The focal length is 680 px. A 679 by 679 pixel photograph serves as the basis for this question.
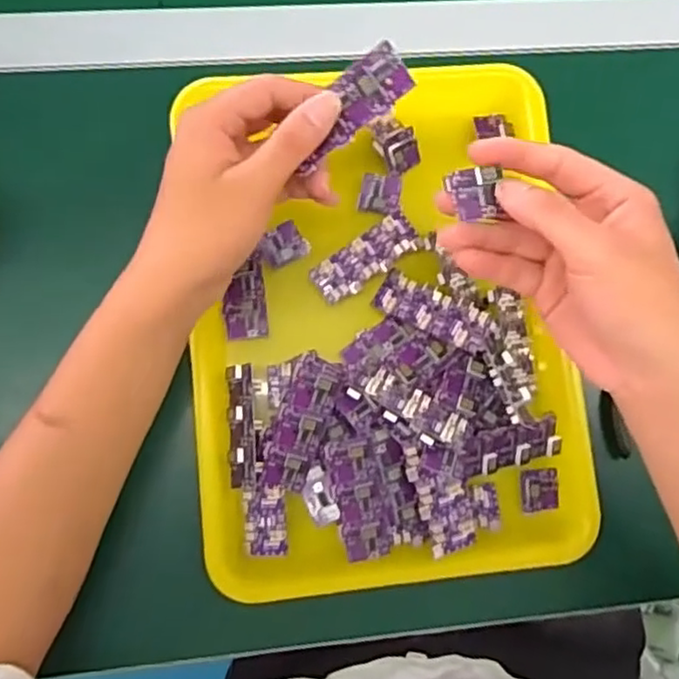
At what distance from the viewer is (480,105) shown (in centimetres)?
47.9

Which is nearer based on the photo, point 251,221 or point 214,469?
point 251,221

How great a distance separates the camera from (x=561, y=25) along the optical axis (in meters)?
0.500

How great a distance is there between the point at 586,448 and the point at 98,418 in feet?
0.999

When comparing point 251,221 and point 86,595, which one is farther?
point 86,595

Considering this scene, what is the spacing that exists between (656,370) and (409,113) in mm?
252

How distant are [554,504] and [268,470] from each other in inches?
7.67

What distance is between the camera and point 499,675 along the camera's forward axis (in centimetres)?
54.0

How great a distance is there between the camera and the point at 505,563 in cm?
44.3

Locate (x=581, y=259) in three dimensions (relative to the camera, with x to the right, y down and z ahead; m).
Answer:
(0.114, -0.038, 0.321)

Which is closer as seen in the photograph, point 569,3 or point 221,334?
point 221,334

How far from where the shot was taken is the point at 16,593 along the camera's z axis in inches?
13.98

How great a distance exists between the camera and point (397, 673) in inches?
21.08

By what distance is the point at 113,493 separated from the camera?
387mm

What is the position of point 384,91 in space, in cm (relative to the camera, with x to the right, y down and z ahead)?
(2.3, -12.8, 35.2)

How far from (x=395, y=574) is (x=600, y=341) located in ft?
0.671

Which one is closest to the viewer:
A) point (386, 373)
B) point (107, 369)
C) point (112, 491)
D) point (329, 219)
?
point (107, 369)

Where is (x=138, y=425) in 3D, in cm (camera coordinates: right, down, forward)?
(-11.2, 4.8, 37.6)

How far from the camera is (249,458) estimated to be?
41.6 centimetres

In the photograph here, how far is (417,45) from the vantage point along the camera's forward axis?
1.629 ft

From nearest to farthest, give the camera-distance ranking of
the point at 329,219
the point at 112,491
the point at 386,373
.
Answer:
the point at 112,491
the point at 386,373
the point at 329,219

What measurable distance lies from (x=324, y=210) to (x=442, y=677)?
37.4cm

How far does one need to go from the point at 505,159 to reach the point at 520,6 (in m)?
0.231
